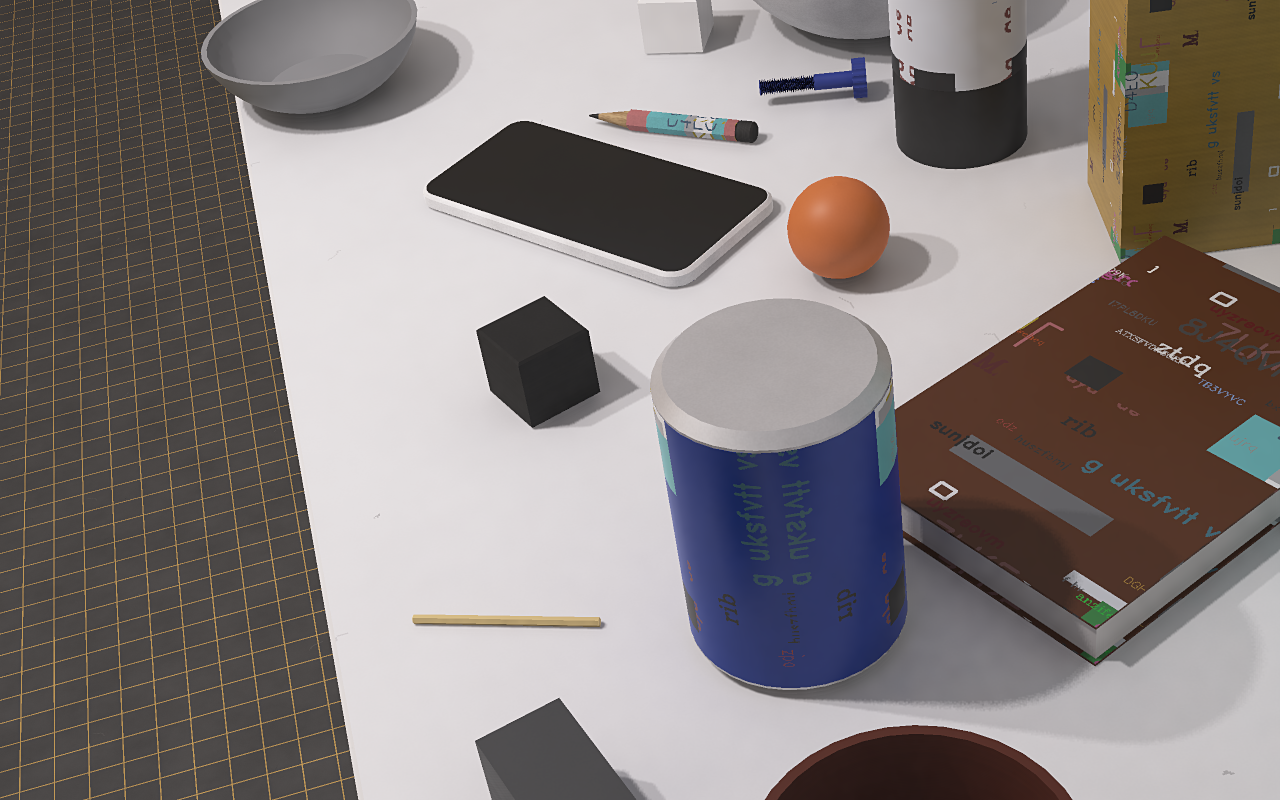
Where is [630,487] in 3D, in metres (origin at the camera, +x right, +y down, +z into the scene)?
(-0.004, 0.033, 0.695)

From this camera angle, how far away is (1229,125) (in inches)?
28.47

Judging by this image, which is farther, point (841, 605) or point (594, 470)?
point (594, 470)

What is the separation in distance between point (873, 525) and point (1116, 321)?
0.19 metres

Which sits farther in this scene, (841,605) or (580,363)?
(580,363)

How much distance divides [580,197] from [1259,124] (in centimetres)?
29.6

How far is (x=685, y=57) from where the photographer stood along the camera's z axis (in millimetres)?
954

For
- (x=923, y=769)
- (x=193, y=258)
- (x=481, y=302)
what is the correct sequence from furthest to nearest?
(x=193, y=258), (x=481, y=302), (x=923, y=769)

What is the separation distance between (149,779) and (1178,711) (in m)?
1.30

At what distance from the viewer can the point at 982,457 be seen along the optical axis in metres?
0.65

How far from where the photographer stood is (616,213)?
0.83 m

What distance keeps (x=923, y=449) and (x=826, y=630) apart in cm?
10.5

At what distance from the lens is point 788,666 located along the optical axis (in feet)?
1.94

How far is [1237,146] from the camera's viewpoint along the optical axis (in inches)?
28.70

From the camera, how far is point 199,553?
193.6cm

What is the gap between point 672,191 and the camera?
839 millimetres

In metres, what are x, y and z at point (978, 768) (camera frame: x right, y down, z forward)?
(0.089, 0.096, 0.484)
